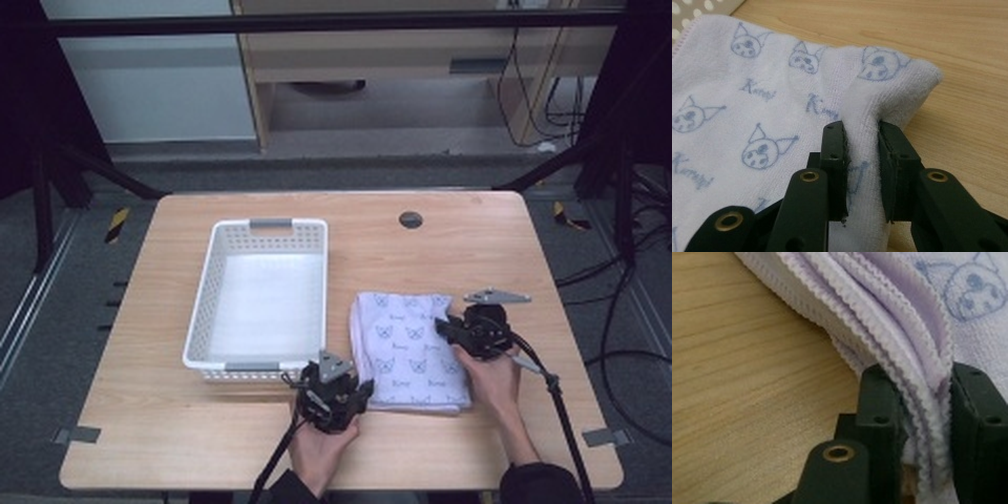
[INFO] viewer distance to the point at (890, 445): 7 cm
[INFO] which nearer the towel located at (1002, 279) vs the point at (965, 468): the point at (965, 468)
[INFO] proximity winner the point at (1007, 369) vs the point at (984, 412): the point at (984, 412)
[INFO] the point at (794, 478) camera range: 11 cm
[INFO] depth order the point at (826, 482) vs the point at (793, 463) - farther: the point at (793, 463)
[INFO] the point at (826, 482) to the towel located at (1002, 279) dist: 8 cm
